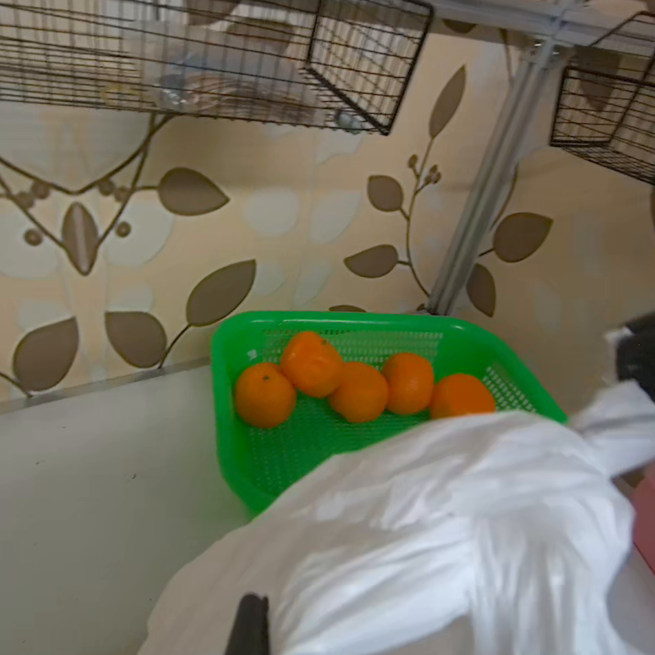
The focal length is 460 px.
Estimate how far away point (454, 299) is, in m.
0.835
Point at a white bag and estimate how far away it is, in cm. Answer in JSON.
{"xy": [434, 561], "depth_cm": 10.5}
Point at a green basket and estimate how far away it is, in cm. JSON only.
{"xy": [269, 458], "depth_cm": 51.4}
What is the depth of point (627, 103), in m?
0.537
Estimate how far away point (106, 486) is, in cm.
46.5
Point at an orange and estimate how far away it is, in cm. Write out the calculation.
Position in the image: (264, 392)
Edge pixels: (242, 372), (283, 422)
Span in pixels = sqrt((283 - 242)**2 + (422 - 372)**2) = 65 px
True span ~ 7.1 cm
Distance = focal length * true span / span in pixels = 460 * 7.1 / 65 = 50.2 cm
